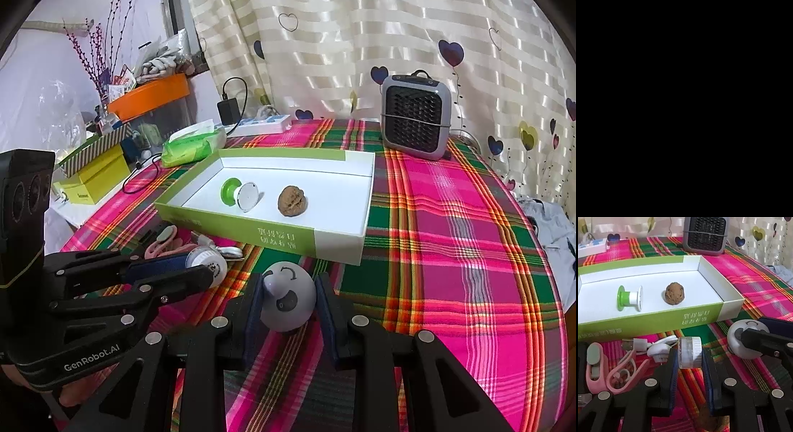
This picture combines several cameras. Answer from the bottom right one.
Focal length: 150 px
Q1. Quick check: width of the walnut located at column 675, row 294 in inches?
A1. 1.2

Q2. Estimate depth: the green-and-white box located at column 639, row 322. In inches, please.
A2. 6.2

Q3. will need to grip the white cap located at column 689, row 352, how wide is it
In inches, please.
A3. 0.7

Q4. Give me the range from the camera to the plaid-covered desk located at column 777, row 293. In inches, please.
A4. 11.9

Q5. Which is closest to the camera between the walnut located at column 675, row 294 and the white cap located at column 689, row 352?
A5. white cap

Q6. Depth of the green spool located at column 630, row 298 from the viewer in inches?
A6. 7.4

